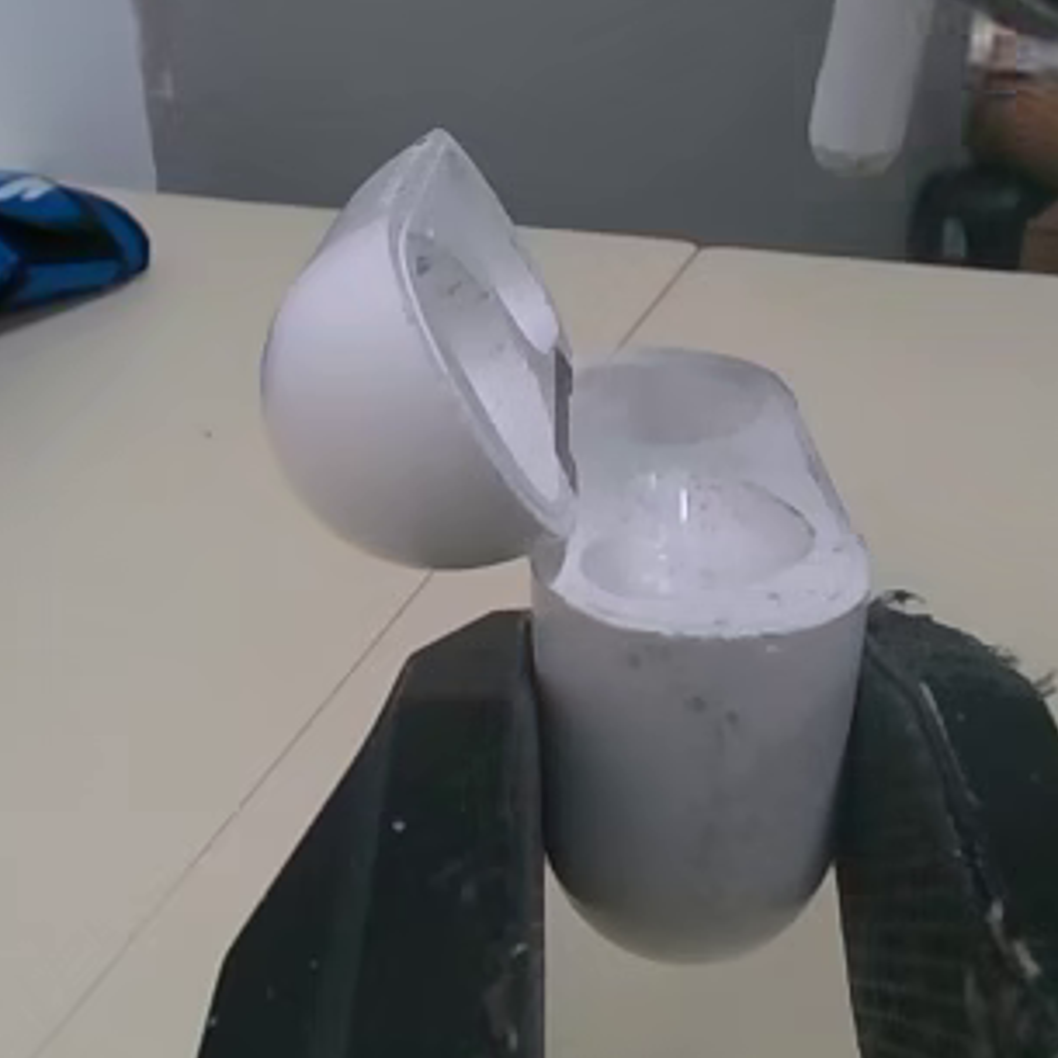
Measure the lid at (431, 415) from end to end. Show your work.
Real span ≈ 2.2 cm
Opposite edges: (335, 222), (504, 560)
Span in the image = √((504 - 335)² + (560 - 222)²) = 378 px
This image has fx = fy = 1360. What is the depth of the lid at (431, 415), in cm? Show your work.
Depth = focal length · real span / span in the image = 1360 · 2.2 / 378 = 7.9 cm
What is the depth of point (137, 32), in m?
0.83
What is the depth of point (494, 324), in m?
0.09
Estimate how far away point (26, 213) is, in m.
0.53
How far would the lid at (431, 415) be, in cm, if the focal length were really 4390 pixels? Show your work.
Depth = focal length · real span / span in the image = 4390 · 2.2 / 378 = 25.6 cm
